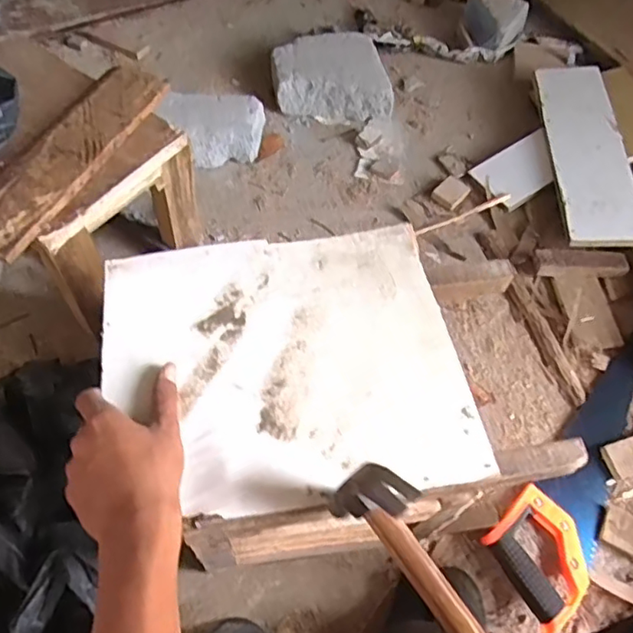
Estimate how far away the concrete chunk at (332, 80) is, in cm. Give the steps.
Edge pixels: (272, 79), (390, 80)
Real size ≈ 22.2 cm
Size in the image = √((390 − 272)² + (80 − 79)²) = 118 px
Focal length ≈ 580 px
Distance = focal length × real size / size in the image = 580 × 22.2 / 118 = 109.1 cm
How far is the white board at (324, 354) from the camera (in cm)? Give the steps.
Edge pixels: (102, 374), (465, 374)
Real size ≈ 32.2 cm
Size in the image = 465 − 102 = 363 px
Distance = focal length × real size / size in the image = 580 × 32.2 / 363 = 51.4 cm
